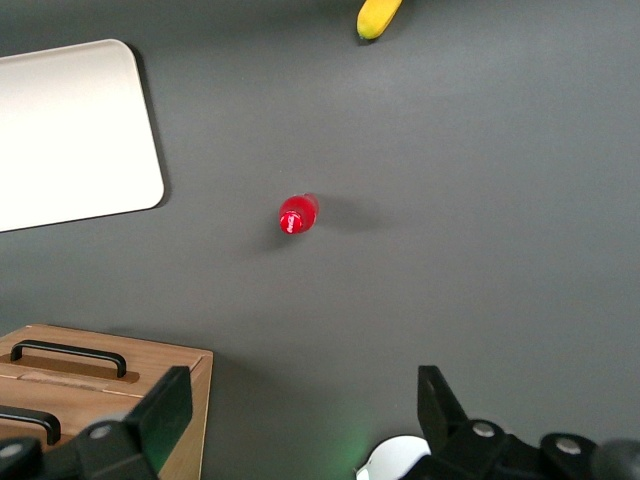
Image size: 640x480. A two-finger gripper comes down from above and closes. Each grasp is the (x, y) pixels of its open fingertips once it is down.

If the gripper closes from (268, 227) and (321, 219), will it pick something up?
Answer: Yes

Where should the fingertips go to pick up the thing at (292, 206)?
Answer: [[276, 204], [315, 228]]

